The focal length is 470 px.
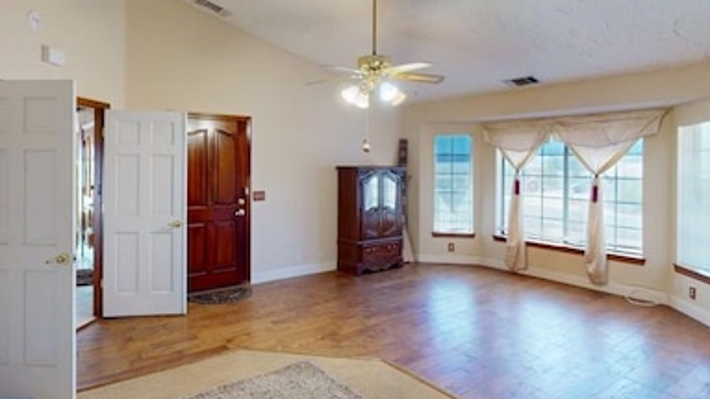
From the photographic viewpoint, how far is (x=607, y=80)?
5.23 metres

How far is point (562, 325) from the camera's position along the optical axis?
463 centimetres

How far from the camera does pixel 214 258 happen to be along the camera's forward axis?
17.4 feet

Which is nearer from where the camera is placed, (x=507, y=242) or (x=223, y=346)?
(x=223, y=346)

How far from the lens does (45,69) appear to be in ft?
10.9

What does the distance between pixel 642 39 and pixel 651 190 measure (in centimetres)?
209

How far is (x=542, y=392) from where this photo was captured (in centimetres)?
331

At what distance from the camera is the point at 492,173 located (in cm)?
707

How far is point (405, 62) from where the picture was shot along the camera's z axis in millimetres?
5407

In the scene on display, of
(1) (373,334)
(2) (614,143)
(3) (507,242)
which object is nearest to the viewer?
(1) (373,334)

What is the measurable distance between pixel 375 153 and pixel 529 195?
2.21m

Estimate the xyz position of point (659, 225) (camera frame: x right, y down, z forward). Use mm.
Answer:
(3319, 258, 5572)

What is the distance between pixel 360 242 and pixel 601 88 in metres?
3.29

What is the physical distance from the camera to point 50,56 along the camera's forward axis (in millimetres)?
3342

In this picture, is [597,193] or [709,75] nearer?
[709,75]

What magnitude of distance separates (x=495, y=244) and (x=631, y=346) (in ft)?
9.55

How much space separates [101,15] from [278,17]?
173 centimetres

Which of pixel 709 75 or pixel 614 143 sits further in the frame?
pixel 614 143

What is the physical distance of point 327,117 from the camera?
20.7 ft

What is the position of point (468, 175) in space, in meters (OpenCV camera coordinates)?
(1.65, -0.39, 7.20)

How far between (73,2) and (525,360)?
15.1 feet

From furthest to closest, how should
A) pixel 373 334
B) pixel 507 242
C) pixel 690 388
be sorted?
pixel 507 242
pixel 373 334
pixel 690 388

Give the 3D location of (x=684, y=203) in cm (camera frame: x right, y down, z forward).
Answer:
(340, 1, 526)
